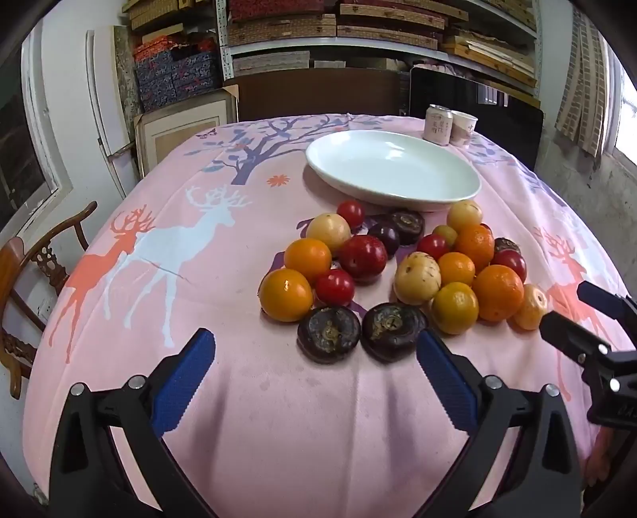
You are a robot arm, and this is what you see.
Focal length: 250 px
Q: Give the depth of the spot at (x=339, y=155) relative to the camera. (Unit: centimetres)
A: 36.5 centimetres
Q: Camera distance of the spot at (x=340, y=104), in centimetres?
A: 104.8 centimetres
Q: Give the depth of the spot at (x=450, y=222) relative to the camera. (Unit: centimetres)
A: 22.2 centimetres
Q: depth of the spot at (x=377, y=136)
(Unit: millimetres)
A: 401 millimetres
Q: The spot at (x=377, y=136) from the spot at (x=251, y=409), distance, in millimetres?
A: 451 millimetres
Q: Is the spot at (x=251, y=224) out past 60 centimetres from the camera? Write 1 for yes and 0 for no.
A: 0
